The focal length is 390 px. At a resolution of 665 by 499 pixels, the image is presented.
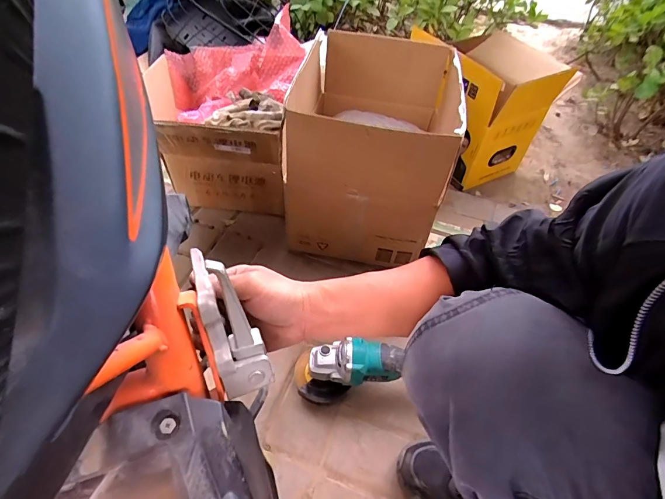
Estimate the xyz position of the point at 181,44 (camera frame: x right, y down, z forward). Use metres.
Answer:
(-0.421, -0.573, 1.076)

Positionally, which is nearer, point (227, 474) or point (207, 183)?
point (227, 474)

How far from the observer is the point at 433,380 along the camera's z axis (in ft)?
0.897

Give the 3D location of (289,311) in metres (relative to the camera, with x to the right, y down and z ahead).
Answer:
(-0.040, 0.057, 0.355)

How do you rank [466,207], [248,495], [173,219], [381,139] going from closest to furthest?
[248,495], [173,219], [381,139], [466,207]

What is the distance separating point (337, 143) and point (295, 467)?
517 mm

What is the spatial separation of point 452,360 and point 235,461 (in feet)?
0.559

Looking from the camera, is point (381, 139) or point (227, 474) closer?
point (227, 474)

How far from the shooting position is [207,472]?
26.1 cm

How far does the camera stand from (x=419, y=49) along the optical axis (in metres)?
0.926

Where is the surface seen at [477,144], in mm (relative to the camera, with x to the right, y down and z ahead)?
(390, -284, 1038)

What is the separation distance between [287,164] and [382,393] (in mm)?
439

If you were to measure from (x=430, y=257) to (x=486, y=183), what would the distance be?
87.8cm

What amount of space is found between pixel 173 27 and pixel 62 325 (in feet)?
3.741

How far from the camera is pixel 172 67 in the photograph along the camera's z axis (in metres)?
0.942

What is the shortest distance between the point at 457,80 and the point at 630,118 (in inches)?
50.78

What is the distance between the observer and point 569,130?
1.446m

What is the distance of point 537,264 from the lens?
0.303m

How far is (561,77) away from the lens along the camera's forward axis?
0.942 m

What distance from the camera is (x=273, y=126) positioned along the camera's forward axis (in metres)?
0.803

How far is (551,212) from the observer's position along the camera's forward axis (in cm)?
111.1

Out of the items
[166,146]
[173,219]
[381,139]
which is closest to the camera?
[173,219]

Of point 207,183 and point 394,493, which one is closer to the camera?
point 394,493
